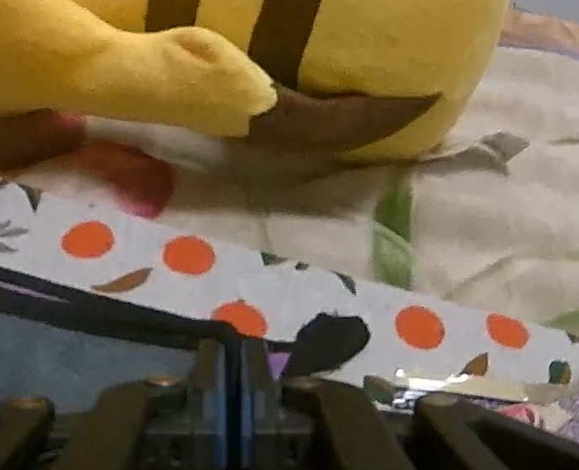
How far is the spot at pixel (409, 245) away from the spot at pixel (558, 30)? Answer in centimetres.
Approx. 41.3 cm
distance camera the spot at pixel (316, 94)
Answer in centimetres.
Approx. 29.6 cm
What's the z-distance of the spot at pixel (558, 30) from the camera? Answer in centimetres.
Approx. 58.8 cm
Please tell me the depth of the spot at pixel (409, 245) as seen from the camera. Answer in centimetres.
Approx. 32.1 cm
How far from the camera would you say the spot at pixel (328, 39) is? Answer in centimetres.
Approx. 27.8 cm
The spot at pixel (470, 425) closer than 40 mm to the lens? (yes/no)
No
